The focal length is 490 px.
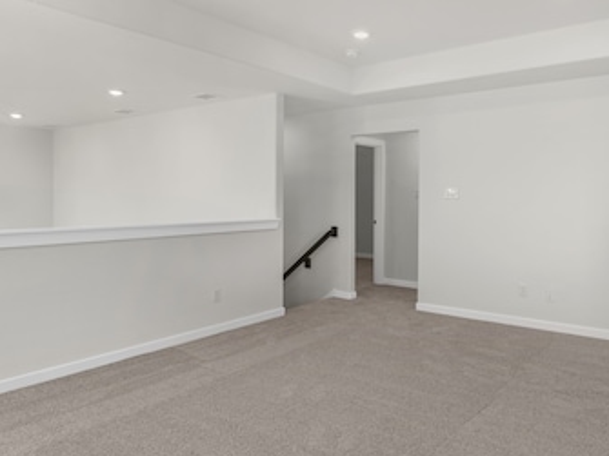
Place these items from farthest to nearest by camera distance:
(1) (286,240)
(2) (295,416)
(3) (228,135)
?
(1) (286,240) → (3) (228,135) → (2) (295,416)

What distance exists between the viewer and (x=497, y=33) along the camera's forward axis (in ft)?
12.7

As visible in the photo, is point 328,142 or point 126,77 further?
point 328,142

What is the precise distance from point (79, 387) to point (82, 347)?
1.42ft

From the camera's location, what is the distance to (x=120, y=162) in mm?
7425

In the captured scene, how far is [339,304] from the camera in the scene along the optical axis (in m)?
5.96

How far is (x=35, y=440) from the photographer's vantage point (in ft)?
9.45

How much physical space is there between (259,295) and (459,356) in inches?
86.9

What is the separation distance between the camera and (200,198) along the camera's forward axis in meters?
6.18

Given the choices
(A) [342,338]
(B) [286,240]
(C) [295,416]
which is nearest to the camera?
(C) [295,416]

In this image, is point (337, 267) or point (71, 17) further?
point (337, 267)

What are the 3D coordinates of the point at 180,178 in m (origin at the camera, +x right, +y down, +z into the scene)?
(-1.51, -0.65, 6.44)

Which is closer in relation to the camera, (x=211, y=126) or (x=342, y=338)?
(x=342, y=338)

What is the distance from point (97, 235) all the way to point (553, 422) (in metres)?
3.46

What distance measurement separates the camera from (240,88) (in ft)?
16.5

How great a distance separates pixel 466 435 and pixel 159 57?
3513mm

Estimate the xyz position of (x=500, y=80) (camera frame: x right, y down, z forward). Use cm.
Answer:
(187, -140, 431)

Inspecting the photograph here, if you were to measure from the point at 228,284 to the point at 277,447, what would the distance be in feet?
8.11

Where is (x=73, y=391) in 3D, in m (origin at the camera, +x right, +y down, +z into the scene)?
(-1.48, 1.06, 3.56)

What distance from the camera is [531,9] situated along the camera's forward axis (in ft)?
10.9

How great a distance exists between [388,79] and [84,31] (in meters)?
2.76

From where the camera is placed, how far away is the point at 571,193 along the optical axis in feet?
14.0

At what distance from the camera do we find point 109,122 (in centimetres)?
760
